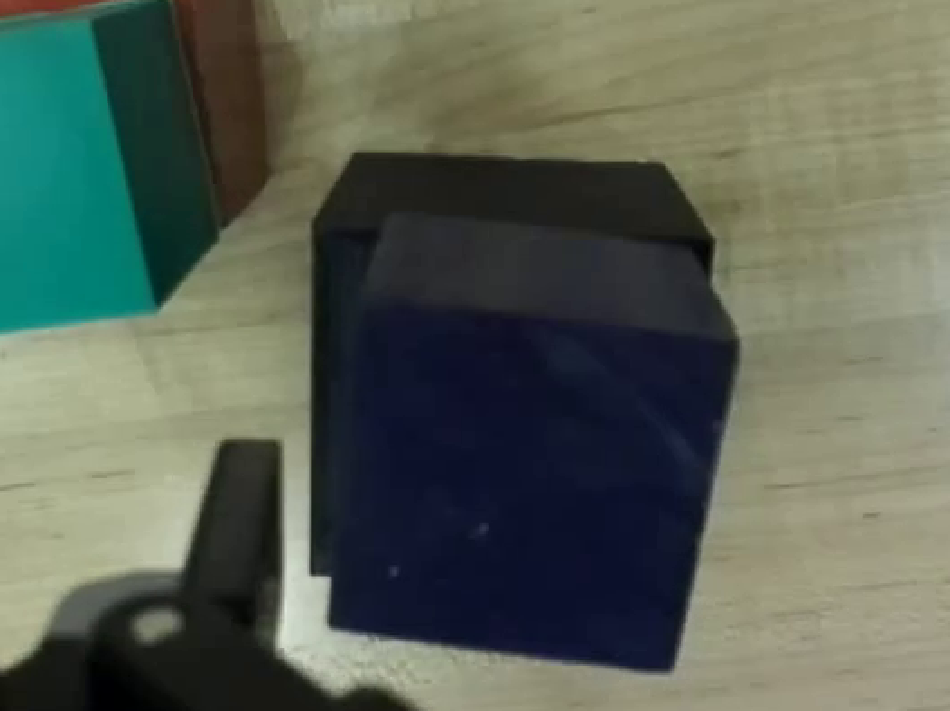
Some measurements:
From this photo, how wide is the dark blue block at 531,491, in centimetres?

4.9 centimetres.

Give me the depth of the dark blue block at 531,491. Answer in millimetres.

173 millimetres.

